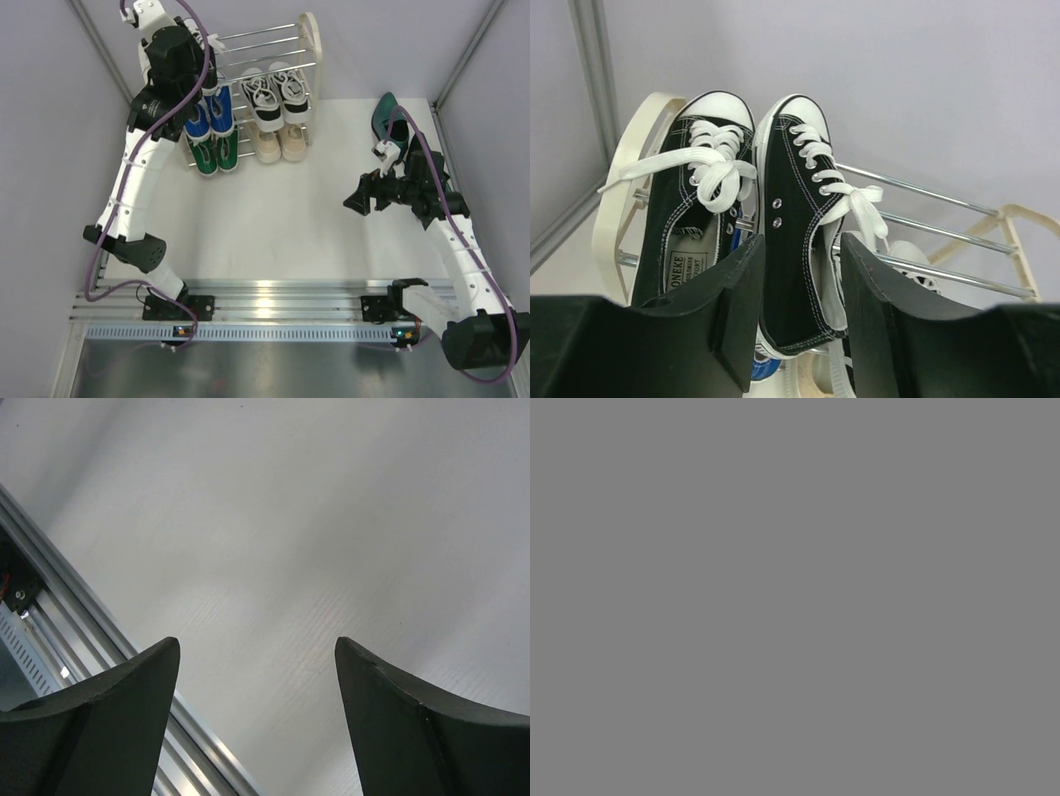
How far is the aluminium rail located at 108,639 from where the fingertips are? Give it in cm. 34.3
